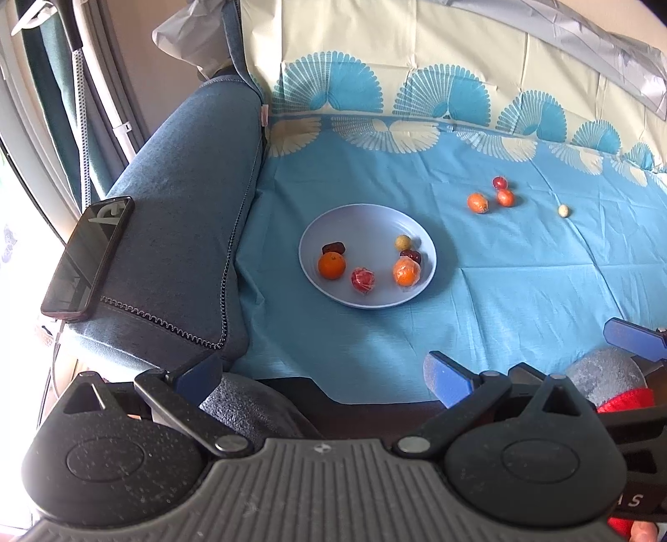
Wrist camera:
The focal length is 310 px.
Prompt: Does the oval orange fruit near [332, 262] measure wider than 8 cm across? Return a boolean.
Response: False

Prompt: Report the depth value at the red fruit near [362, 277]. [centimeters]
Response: 40.8 cm.

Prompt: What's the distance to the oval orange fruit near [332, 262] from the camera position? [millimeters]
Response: 423 mm.

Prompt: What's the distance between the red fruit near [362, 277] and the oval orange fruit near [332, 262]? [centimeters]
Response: 4.7 cm.

